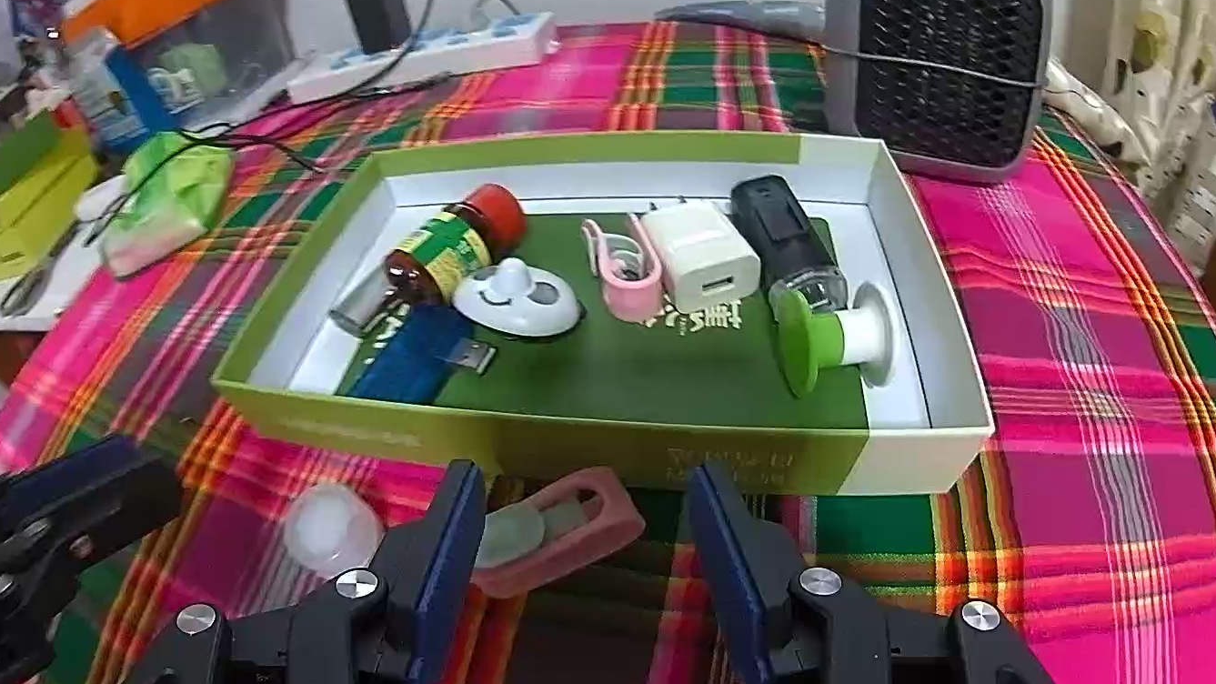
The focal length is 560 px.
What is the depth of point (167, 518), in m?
0.117
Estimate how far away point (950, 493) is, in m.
0.137
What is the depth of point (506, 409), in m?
0.183
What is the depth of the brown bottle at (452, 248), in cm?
22.6
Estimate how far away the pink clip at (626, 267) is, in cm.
20.7
